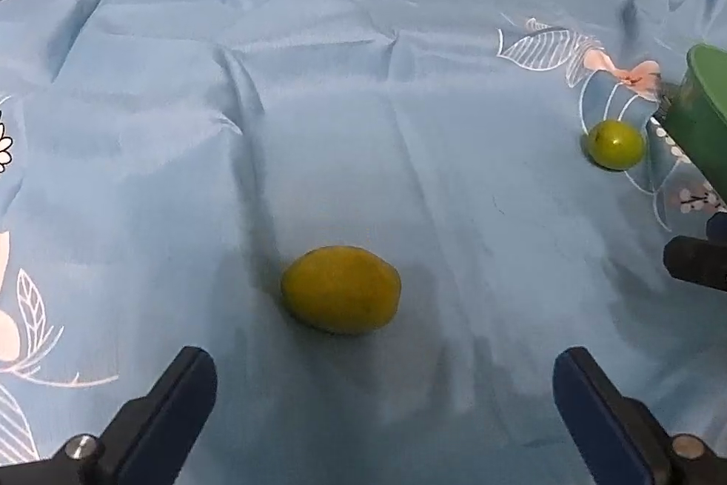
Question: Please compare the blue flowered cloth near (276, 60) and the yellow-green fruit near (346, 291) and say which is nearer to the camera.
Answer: the yellow-green fruit

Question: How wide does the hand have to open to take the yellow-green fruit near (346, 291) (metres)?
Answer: 0.045 m

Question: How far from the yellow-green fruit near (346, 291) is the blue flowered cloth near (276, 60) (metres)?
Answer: 0.163 m

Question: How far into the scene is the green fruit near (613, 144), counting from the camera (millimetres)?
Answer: 266 mm

